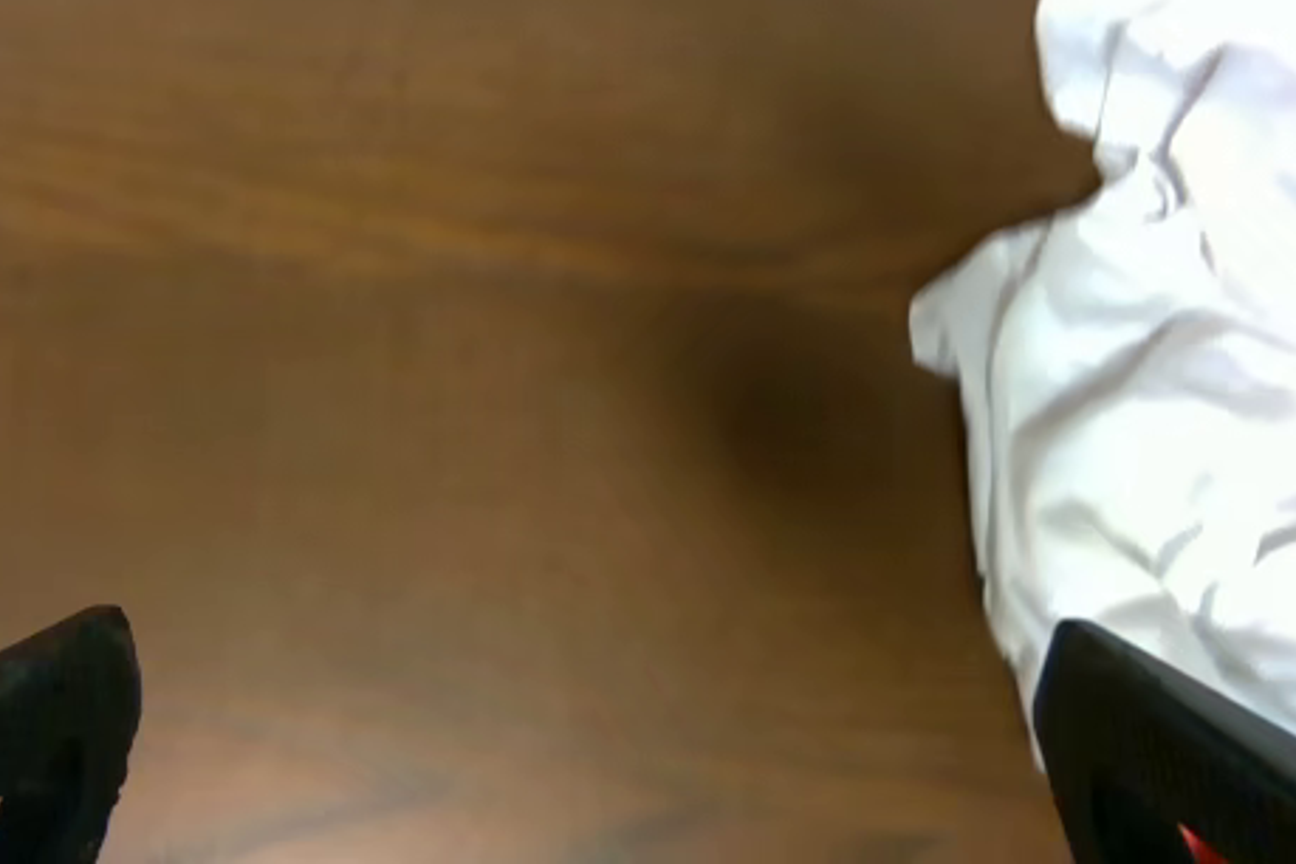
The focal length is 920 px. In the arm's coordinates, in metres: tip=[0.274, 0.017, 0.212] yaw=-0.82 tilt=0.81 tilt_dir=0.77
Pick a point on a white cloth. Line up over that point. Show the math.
White cloth: at (1212, 340)
Where the gripper would land: (600, 709)
Gap right in the image: about 0.214 m
Gap up in the image: about 0.121 m
Image right, in the arm's axes = (cos(yaw), sin(yaw)) = (cos(-0.82), sin(-0.82)) = (0.682, -0.731)
Image up, in the arm's axes = (-sin(yaw), cos(yaw)) = (0.731, 0.682)
Move = gap right * image right + gap up * image up = 0.214 * (0.682, -0.731) + 0.121 * (0.731, 0.682) = (0.234, -0.074) m
Goal = tip + move = (0.274, 0.017) + (0.234, -0.074) = (0.508, -0.057) m
Distance to move = sqrt(0.234^2 + (-0.074)^2) = 0.245 m
Lined up before the move (within 0.02 m)? 0.245 >= 0.02, so no
